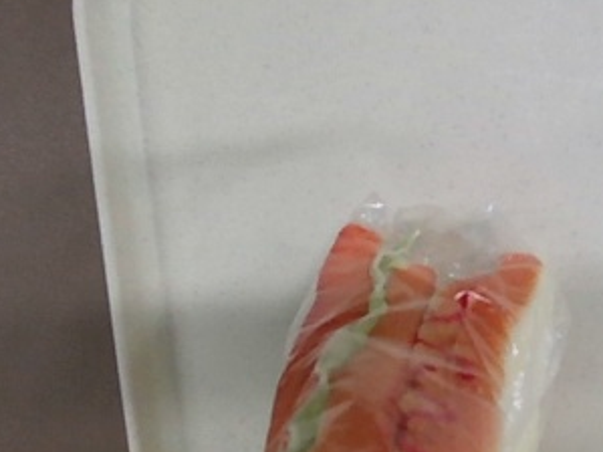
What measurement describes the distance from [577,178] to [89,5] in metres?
0.140

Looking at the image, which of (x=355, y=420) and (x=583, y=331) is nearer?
(x=355, y=420)

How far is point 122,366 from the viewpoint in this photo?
23.1 cm

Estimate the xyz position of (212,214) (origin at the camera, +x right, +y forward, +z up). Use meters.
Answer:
(-0.024, 0.230, 0.003)

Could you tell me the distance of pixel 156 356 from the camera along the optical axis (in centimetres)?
23.5

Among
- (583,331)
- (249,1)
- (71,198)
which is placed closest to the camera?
(583,331)

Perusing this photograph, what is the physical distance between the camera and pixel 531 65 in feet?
0.670

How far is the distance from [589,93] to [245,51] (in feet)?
0.311

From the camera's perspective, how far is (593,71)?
200 mm

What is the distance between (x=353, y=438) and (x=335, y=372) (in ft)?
0.064

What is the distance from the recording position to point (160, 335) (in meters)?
0.235

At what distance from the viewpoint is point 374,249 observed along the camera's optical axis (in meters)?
0.191

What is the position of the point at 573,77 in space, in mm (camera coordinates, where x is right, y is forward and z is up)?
(72, 201, 39)

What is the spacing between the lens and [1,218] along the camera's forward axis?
0.252 meters

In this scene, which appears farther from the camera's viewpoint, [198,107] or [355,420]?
[198,107]

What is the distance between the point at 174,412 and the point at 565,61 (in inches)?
5.87

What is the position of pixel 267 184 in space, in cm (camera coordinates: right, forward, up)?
(-0.9, 22.6, 1.1)

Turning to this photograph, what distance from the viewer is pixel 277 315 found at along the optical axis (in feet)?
0.744

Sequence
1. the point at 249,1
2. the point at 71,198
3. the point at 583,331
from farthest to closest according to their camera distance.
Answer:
the point at 71,198 → the point at 249,1 → the point at 583,331

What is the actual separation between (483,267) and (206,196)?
0.085m

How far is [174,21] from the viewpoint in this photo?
230mm

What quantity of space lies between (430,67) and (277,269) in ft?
0.230
